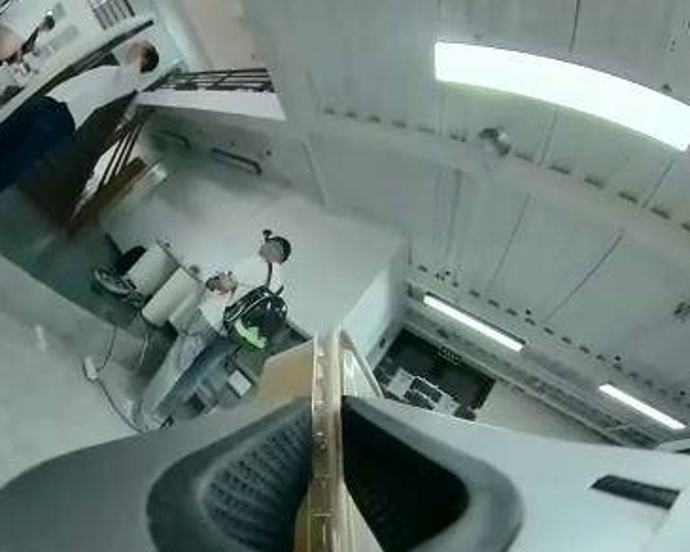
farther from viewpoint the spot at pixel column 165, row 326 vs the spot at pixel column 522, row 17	the spot at pixel column 165, row 326
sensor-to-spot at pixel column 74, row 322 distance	1.61 meters
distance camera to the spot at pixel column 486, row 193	2.23 meters
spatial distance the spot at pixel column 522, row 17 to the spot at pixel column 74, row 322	3.44 meters
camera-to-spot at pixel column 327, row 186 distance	3.29 meters
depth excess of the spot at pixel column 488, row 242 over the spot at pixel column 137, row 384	0.63 meters
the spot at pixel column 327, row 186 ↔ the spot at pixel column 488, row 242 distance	1.88 meters
